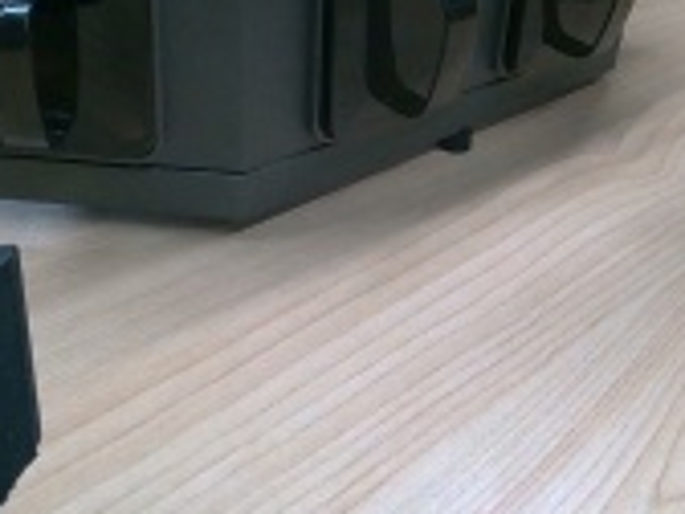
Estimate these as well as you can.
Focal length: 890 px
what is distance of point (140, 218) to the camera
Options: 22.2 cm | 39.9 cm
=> 39.9 cm
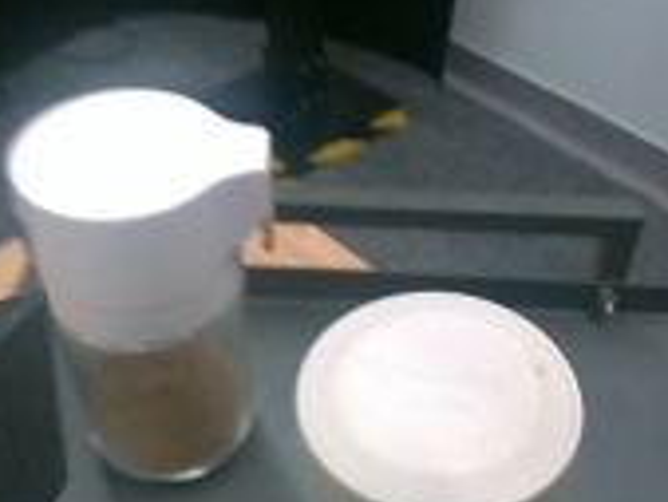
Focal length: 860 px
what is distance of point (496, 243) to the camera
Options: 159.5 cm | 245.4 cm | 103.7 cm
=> 159.5 cm
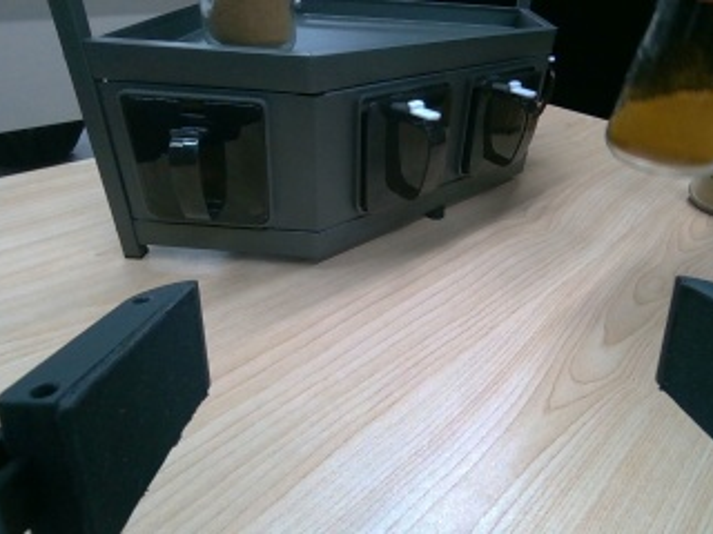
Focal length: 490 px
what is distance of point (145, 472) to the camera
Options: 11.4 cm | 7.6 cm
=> 7.6 cm
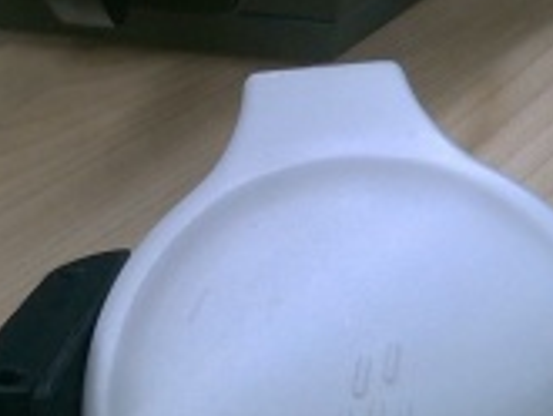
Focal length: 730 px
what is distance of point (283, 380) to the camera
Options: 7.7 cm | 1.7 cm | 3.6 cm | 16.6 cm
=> 7.7 cm
